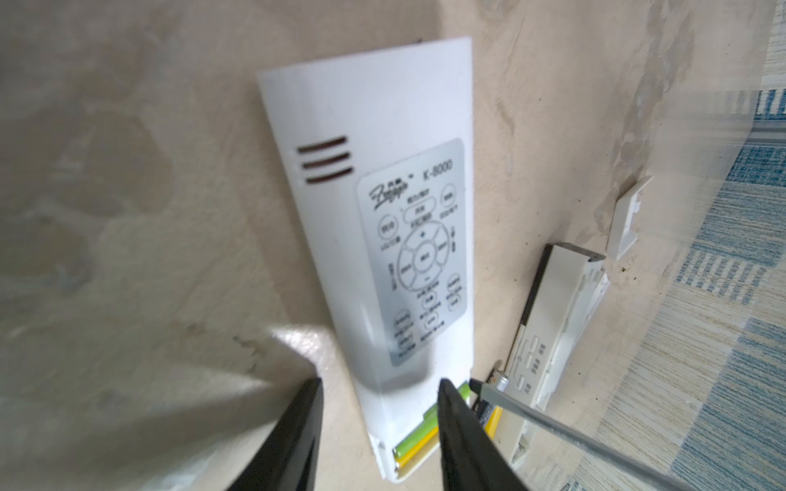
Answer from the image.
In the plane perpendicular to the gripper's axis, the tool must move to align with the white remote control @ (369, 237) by 0cm left and 6cm up.
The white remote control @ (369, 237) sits 7cm from the camera.
